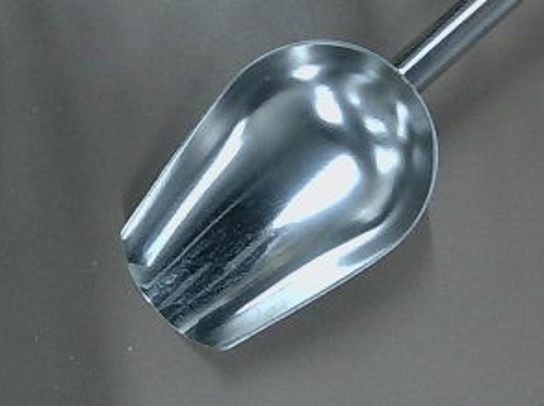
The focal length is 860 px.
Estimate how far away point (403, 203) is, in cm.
35.6
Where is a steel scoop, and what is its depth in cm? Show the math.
Location: (281, 195)
Endpoints: (298, 43), (435, 179)
Size in the image = sqrt((435 - 298)^2 + (179 - 43)^2) = 193 px
Actual size ≈ 7.9 cm
Depth = focal length * actual size / size in the image = 860 * 7.9 / 193 = 35.2 cm
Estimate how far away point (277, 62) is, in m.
0.36
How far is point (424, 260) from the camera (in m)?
0.39
